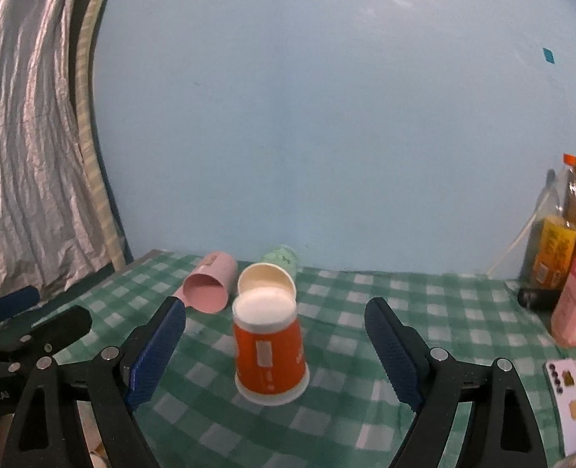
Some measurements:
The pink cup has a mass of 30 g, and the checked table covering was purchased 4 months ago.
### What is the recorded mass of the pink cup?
30 g

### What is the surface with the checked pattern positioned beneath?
It is beneath the cups, which rest on top of it.

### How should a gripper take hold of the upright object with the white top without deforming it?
It should close slowly around the sides and apply only light pressure.

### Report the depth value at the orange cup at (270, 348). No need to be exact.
210mm

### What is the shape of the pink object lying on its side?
It is a hollow, tapered cylinder with a round open end.

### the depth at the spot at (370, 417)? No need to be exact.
203mm

